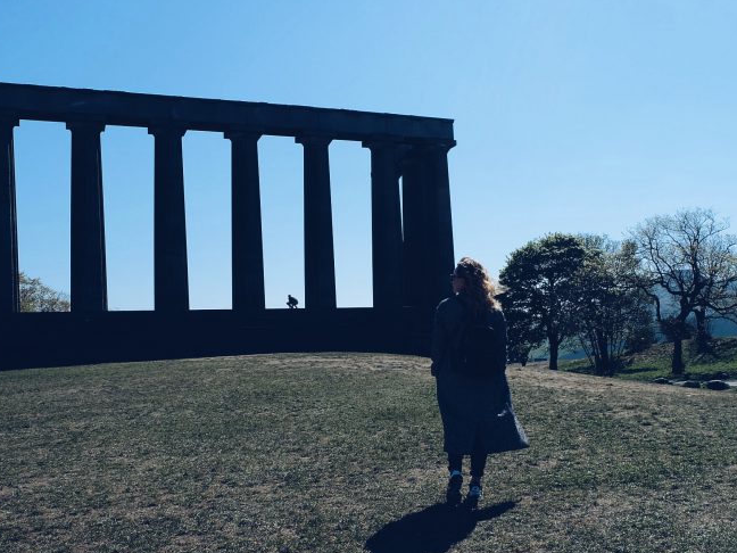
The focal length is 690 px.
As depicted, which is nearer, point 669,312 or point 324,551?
point 324,551

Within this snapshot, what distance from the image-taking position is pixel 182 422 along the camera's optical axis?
13.2m

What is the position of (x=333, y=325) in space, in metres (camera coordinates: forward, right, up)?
(36.96, -1.83, -2.65)

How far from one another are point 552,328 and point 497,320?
1920 inches

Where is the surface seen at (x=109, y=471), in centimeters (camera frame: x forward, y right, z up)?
(989, -367, -278)

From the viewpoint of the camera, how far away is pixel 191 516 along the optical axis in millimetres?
7818

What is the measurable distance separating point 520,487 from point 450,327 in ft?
7.63

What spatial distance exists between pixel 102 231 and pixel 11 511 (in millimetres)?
28655

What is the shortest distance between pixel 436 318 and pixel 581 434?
15.3 ft

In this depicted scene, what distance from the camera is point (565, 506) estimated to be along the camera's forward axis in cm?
755

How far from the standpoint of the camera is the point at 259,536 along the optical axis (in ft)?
23.3

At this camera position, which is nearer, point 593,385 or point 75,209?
point 593,385

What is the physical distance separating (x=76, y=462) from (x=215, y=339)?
2352 centimetres

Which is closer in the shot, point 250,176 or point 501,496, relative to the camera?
point 501,496

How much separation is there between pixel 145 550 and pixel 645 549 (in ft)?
15.7

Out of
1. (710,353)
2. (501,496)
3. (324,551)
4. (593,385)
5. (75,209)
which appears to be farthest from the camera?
(710,353)

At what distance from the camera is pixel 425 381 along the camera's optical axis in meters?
17.8

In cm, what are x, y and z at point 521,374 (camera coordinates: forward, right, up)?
(1869, 417, -268)

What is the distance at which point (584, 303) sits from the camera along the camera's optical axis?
175 feet

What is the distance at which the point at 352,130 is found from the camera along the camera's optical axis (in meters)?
40.3

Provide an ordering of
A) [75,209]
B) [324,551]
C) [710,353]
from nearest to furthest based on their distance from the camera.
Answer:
1. [324,551]
2. [75,209]
3. [710,353]

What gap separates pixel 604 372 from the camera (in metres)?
50.1

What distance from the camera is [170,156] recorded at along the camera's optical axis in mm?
35867
